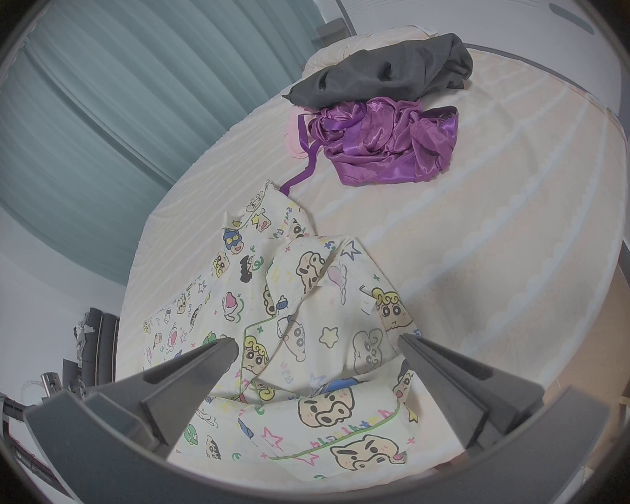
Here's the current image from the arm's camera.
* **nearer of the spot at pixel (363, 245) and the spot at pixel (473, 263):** The spot at pixel (473, 263)
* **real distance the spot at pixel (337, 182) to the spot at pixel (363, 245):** 12.1 centimeters
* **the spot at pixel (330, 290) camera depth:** 20.2 centimeters
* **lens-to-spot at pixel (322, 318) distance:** 19.4 centimeters
